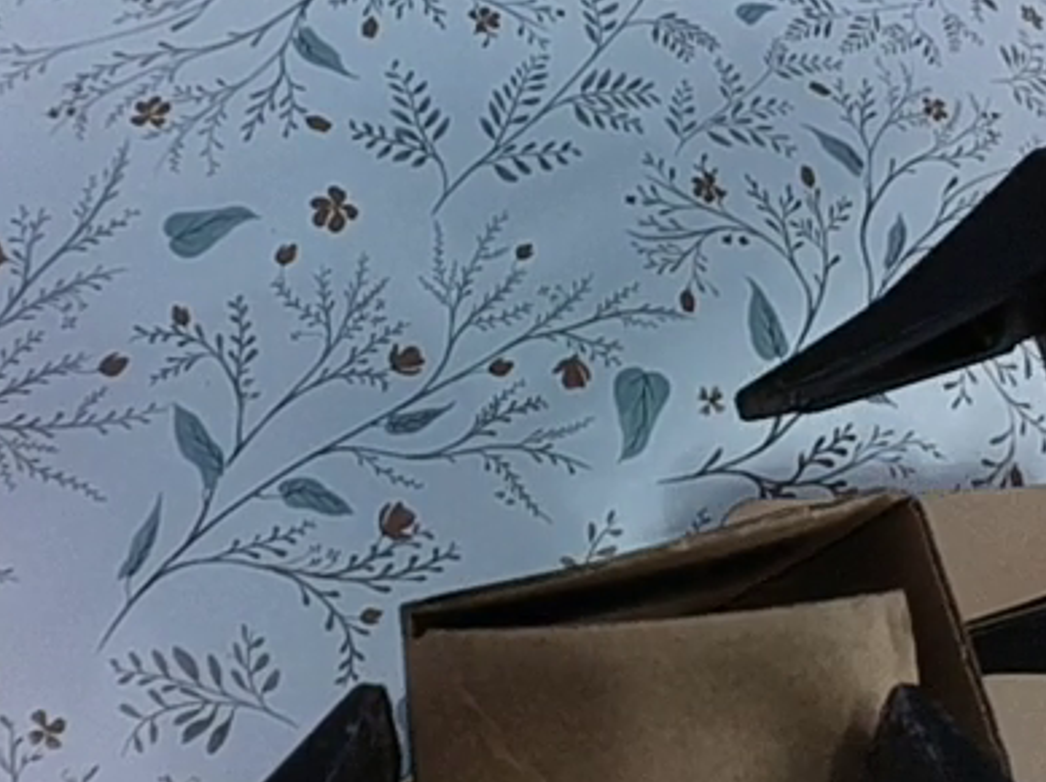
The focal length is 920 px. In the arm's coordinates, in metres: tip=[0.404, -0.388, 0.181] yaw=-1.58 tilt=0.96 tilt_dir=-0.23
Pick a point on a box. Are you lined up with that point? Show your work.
Box: at (638, 729)
Going straight down, the gripper lands at: (638, 739)
Error right in the picture ≈ -0.001 m
Error up in the picture ≈ 0.001 m
Picture right, in the arm's axes = (cos(yaw), sin(yaw)) = (cos(-1.58), sin(-1.58)) = (-0.009, -1.000)
Picture up, in the arm's axes = (-sin(yaw), cos(yaw)) = (1.000, -0.009)
Move = error right × picture right + error up × picture up = -0.001 × (-0.009, -1.000) + 0.001 × (1.000, -0.009) = (0.001, 0.001) m
New position = tip + move = (0.404, -0.388) + (0.001, 0.001) = (0.405, -0.387) m
Length of the move = √(0.001² + 0.001²) = 0.001 m
Lined up (within 0.02 m)? 0.001 < 0.02, so yes
